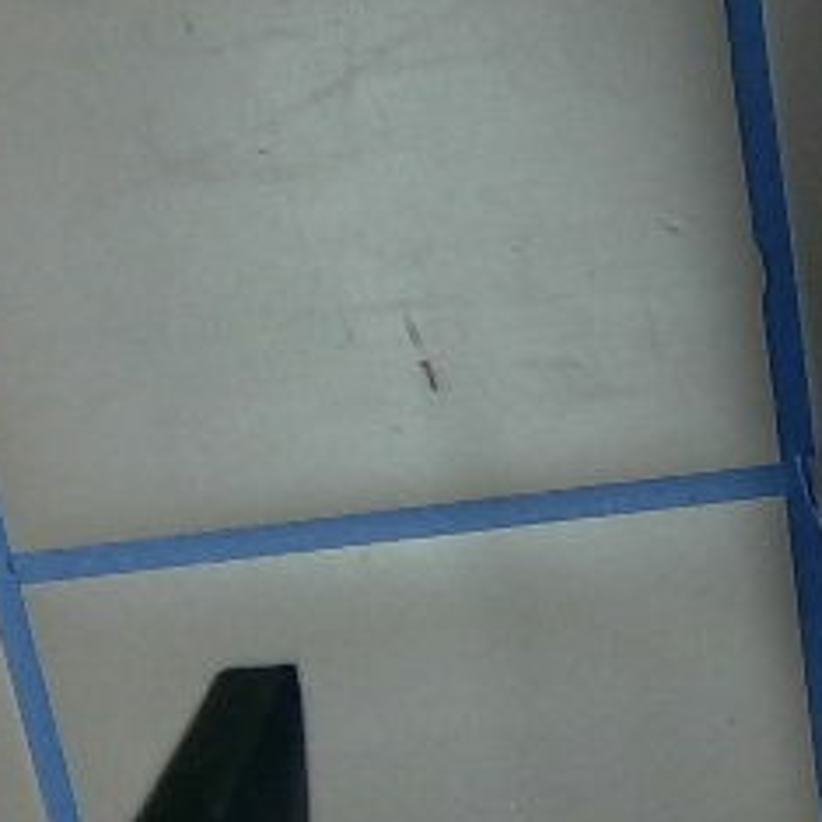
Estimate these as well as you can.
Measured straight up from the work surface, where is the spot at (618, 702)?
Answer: 0.0 cm
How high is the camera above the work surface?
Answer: 43.4 cm
